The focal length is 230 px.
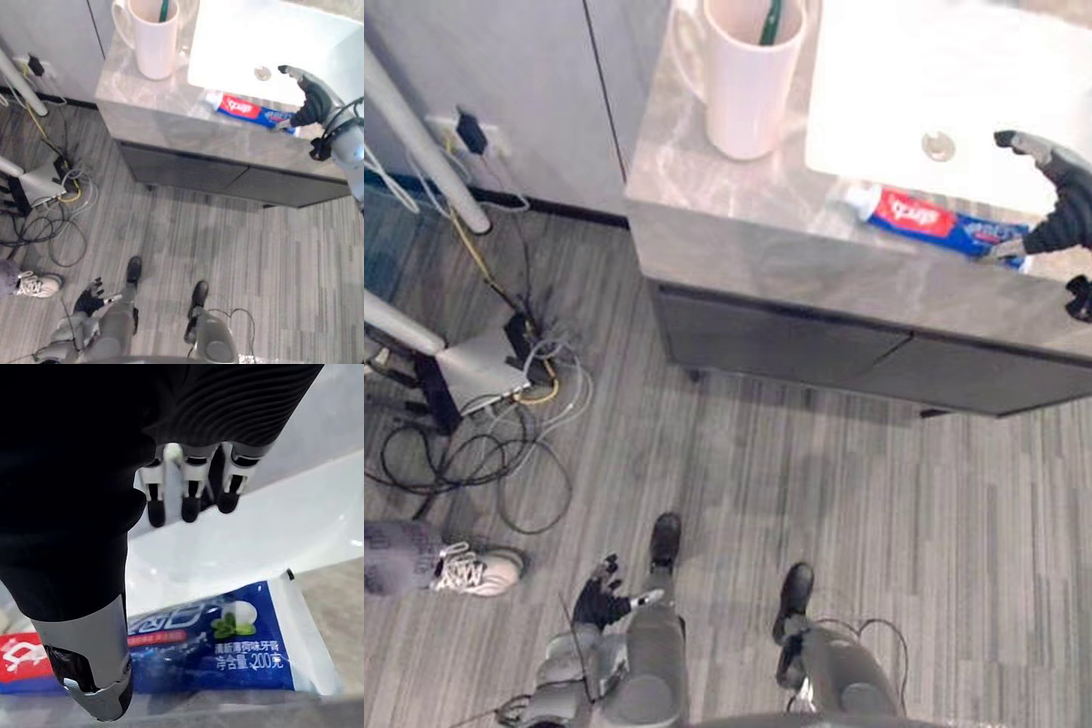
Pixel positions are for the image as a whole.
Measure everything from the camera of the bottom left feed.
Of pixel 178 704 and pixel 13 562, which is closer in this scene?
pixel 13 562

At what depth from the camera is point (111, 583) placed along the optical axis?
63 mm

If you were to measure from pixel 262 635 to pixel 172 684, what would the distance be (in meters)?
0.049

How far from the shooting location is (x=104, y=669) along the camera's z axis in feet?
0.239

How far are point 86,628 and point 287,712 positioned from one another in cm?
7.4

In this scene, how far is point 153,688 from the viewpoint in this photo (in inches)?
4.42

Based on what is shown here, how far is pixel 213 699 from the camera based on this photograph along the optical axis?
0.094m

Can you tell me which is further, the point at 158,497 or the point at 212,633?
the point at 158,497

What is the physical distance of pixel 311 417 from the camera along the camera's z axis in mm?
432

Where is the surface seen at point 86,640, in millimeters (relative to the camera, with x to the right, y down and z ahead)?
(-28, 27, 65)

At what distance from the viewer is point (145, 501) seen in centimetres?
6.5

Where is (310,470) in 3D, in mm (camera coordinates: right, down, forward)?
(201, -118, 365)

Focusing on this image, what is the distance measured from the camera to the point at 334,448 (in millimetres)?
438

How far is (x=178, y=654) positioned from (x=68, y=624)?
0.070 m

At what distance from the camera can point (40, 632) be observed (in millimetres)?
64

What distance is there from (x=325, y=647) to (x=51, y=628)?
0.102 meters

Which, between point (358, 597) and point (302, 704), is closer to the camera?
point (302, 704)

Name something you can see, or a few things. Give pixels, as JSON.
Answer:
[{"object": "toothpaste tube", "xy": [195, 647]}]
